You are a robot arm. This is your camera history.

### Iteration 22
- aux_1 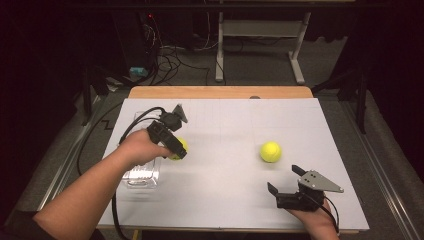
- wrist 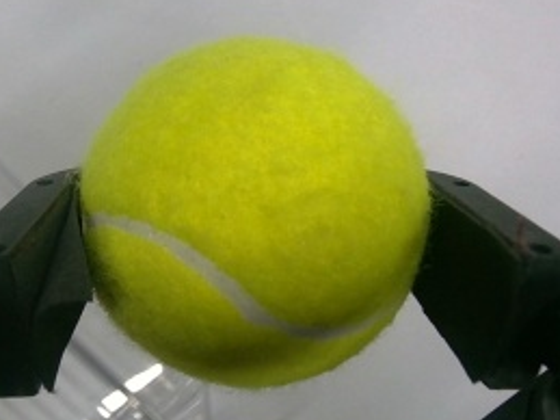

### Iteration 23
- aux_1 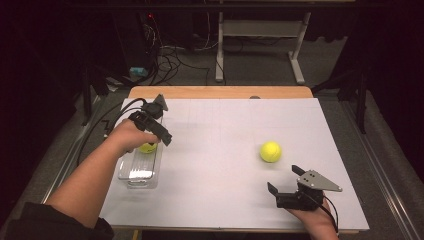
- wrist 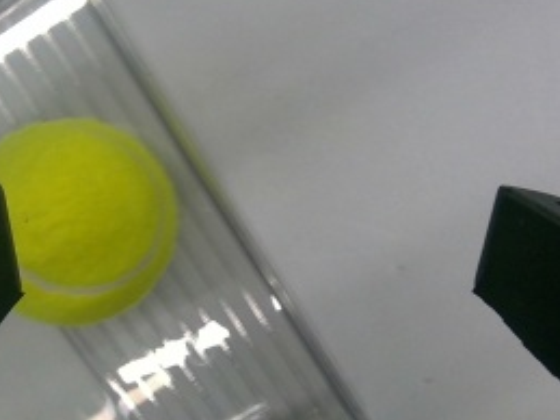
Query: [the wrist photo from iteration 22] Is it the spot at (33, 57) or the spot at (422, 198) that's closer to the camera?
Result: The spot at (422, 198)
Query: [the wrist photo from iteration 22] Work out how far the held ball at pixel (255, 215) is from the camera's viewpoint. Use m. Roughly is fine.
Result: About 0.08 m
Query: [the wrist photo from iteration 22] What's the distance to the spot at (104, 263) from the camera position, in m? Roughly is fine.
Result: About 0.09 m
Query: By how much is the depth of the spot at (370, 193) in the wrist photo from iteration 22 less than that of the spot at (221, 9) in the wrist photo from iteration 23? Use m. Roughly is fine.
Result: 0.10 m
